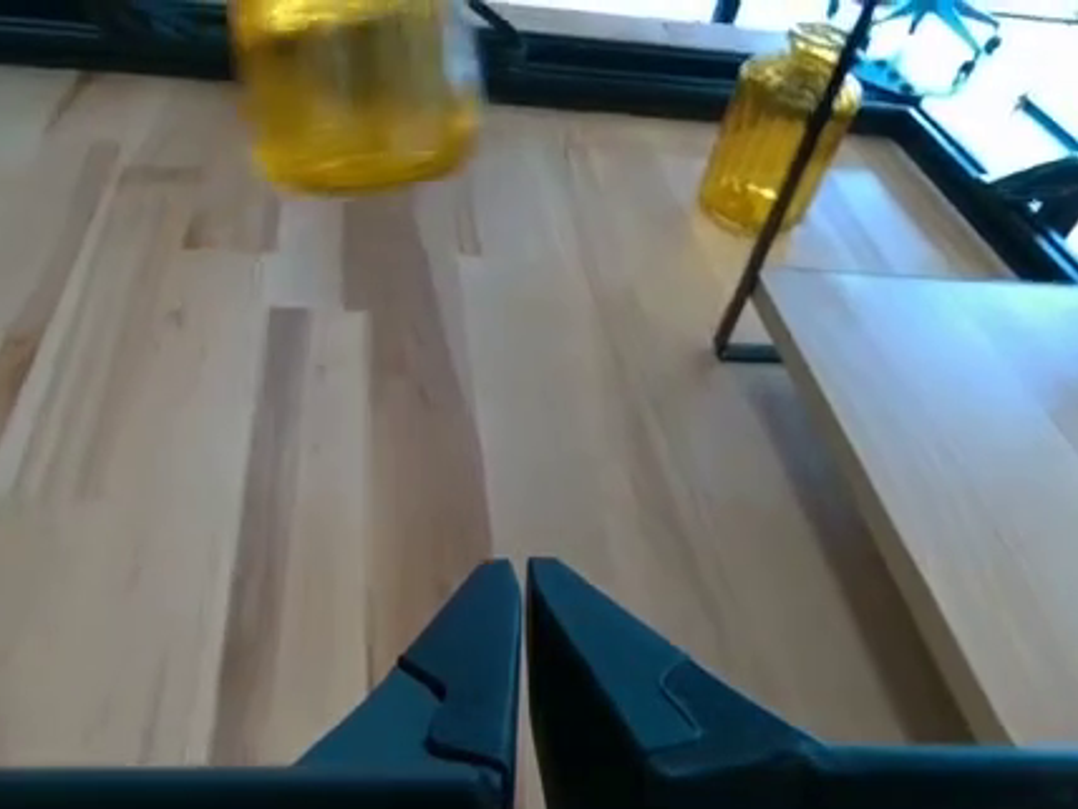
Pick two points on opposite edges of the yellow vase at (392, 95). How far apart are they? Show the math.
Physical size ≈ 6.6 cm
Edges: (245, 95), (479, 95)
Size in pixels = 479 - 245 = 234 px
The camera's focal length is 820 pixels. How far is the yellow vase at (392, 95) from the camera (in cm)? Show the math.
Depth = focal length * physical size / size in pixels = 820 * 6.6 / 234 = 23.1 cm
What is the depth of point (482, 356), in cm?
35.6
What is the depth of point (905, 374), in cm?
30.8
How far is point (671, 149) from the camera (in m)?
0.511
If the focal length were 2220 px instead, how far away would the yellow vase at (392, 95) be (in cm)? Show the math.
Depth = focal length * physical size / size in pixels = 2220 * 6.6 / 234 = 62.6 cm
